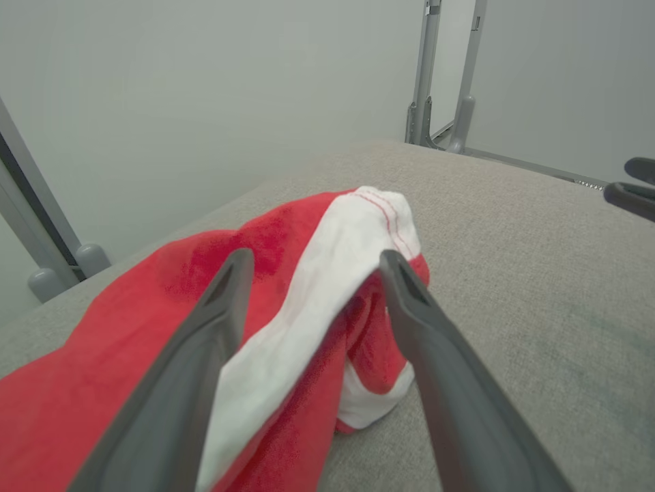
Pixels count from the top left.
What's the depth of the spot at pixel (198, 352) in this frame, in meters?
0.070 m.

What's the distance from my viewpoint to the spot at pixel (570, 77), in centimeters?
77.2 cm.

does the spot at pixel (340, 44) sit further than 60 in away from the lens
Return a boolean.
False

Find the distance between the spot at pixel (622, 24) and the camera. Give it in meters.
0.649 m.

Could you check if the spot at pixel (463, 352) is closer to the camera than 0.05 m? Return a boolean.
False

